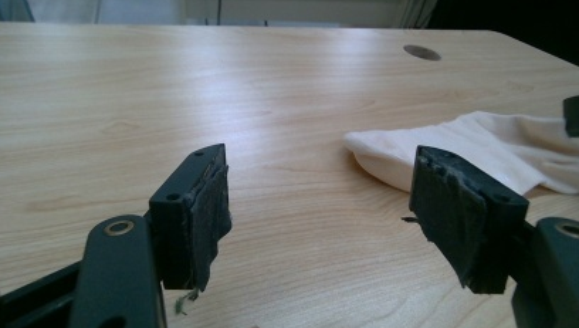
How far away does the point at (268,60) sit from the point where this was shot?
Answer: 30.4 centimetres
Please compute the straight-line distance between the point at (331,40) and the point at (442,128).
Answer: 19.0 centimetres
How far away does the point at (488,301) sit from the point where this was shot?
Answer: 14.1 centimetres
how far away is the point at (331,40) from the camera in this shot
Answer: 37.4 centimetres
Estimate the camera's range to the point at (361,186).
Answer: 18.7 centimetres
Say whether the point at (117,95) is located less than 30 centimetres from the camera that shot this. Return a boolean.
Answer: True
